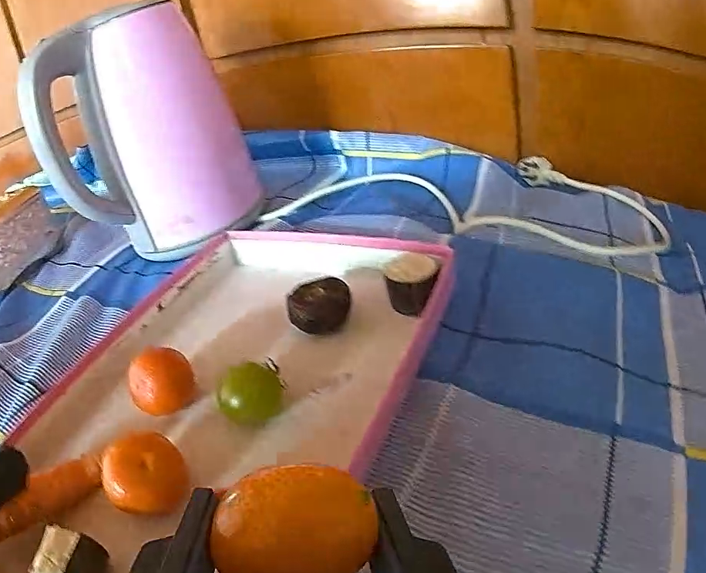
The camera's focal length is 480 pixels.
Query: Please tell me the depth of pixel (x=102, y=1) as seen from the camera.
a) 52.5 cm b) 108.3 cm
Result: a)
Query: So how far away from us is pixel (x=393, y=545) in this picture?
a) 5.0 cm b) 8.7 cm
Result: b)
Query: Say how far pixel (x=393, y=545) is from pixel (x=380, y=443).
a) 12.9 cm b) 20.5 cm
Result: a)
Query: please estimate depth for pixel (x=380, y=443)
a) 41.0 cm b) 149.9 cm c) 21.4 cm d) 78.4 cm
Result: c)
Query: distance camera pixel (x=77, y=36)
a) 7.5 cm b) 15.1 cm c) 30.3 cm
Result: c)
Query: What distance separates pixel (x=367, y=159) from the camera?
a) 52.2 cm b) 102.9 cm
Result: a)
